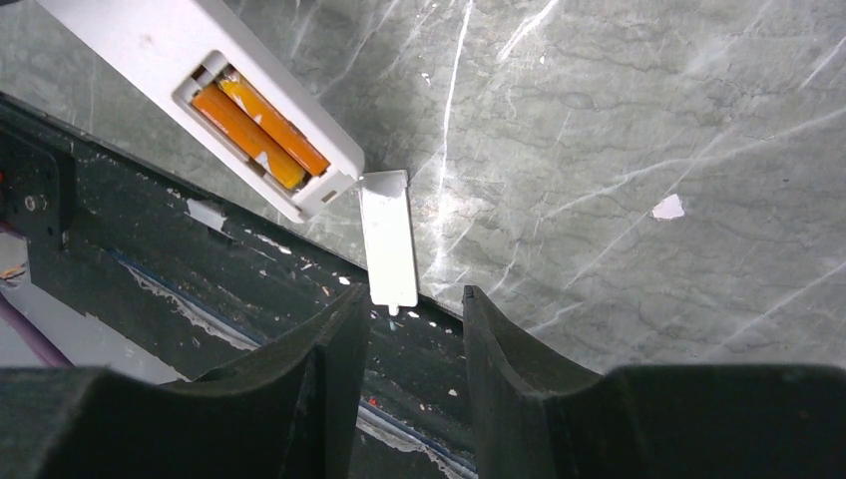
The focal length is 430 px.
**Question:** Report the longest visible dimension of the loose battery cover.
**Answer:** About 6.5 cm.

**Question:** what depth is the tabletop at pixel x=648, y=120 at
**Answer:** About 14.6 cm.

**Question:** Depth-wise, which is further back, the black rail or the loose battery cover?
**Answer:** The black rail.

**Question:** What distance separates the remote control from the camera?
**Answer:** About 12.7 cm.

